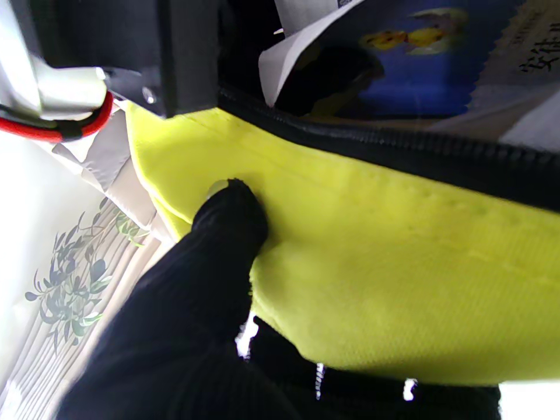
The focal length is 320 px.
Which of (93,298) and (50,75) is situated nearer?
(50,75)

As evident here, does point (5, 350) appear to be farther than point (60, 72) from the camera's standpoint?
Yes

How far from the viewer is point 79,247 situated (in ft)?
2.436

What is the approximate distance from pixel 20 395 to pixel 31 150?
0.596 meters

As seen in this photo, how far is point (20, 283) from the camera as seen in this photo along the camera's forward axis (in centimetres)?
76.9

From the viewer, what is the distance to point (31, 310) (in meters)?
0.742

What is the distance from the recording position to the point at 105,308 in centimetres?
67.2

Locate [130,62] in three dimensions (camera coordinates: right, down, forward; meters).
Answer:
(-0.037, -0.037, 0.081)

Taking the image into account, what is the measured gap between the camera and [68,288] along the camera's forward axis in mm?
722

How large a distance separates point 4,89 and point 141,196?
664 millimetres

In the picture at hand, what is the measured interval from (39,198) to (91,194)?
0.532ft

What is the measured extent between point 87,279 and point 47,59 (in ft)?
2.467

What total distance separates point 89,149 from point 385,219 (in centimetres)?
91.4

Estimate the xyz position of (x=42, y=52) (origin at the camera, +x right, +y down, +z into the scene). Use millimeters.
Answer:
(-62, -41, 84)

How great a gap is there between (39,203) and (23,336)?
1.049ft

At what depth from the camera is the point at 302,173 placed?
0.098 metres

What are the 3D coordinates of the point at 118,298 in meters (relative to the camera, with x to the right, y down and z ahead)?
(-0.337, 0.185, 0.668)

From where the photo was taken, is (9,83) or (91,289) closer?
(9,83)

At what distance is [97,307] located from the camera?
0.681 meters

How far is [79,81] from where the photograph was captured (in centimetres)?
10.3

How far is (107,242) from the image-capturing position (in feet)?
2.360
